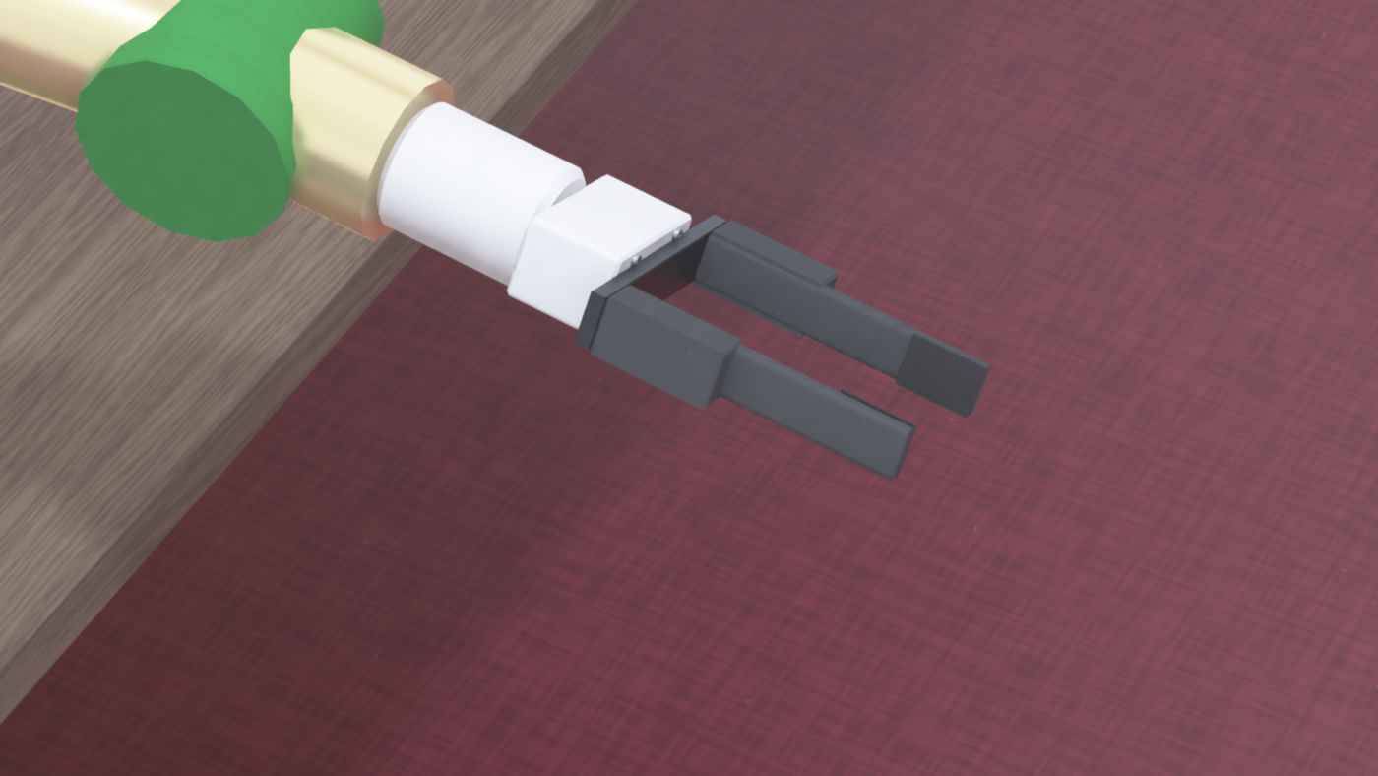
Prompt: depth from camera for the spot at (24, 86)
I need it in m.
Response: Its depth is about 1.47 metres.

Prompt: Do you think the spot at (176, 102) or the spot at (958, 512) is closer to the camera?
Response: It looks like the spot at (176, 102) is nearer.

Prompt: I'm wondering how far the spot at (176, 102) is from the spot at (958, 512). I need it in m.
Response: They're about 1.27 metres apart.

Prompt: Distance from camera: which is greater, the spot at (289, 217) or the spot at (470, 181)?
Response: The spot at (289, 217) is deeper.

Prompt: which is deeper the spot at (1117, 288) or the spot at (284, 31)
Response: The spot at (1117, 288) lies farther out.

